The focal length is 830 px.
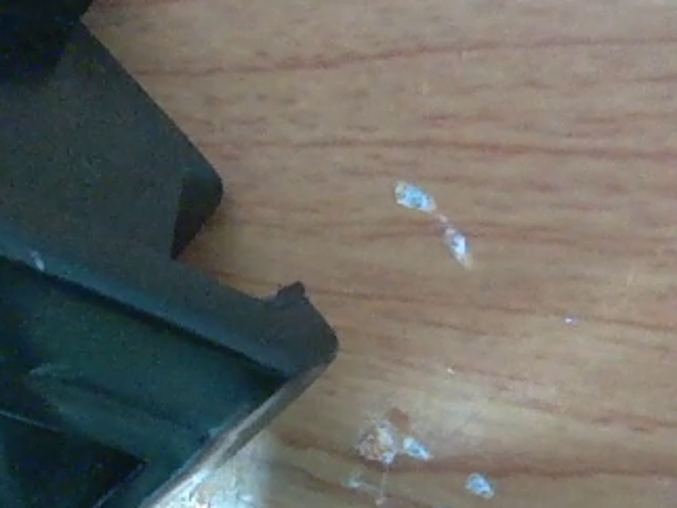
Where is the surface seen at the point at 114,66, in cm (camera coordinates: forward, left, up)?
(9.4, 2.6, 2.1)

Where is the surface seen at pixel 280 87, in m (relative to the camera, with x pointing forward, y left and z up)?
(0.092, 0.006, 0.018)

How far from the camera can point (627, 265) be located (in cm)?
7.9

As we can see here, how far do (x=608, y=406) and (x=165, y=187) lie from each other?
0.160 ft

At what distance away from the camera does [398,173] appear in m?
0.088

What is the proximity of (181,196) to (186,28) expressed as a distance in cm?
2.2

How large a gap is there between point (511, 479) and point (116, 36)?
0.226ft

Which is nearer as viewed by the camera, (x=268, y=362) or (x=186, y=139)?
(x=268, y=362)

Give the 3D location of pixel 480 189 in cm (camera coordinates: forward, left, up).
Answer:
(8.4, -1.4, 0.6)

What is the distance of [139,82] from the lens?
0.328ft

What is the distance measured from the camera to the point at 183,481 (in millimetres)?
68

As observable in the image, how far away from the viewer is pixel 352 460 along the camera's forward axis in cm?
9.5

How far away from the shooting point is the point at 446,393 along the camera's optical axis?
8.9 centimetres

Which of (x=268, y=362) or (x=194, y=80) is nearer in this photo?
(x=268, y=362)

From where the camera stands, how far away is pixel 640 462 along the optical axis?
81mm

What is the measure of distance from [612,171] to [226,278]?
0.045 metres

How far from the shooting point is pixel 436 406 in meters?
0.089

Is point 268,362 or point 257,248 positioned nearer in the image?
point 268,362

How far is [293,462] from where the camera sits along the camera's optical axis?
0.098m

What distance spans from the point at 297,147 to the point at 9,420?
0.150 feet

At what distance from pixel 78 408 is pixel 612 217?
5.1 centimetres
